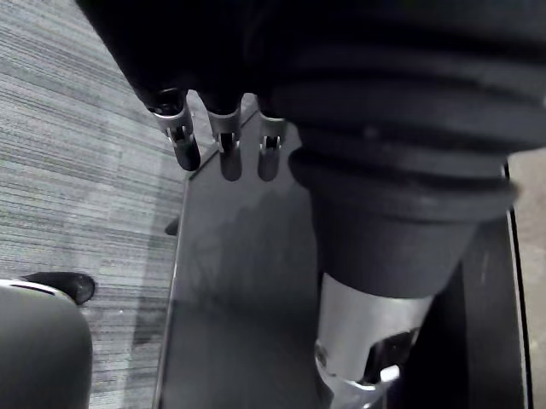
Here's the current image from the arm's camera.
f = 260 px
lens-to-surface at (270,135) distance (cm) = 14
the surface at (280,108) camera depth (cm) = 6
line length the surface at (302,142) to the surface at (122,335) (cm) = 64
est. distance the surface at (280,108) to the surface at (324,388) (cm) = 9
the surface at (302,142) camera distance (cm) = 6
estimated depth of the surface at (85,308) (cm) = 51
the surface at (85,308) → the surface at (270,135) length (cm) = 57
the surface at (324,388) depth from viewpoint (cm) = 8
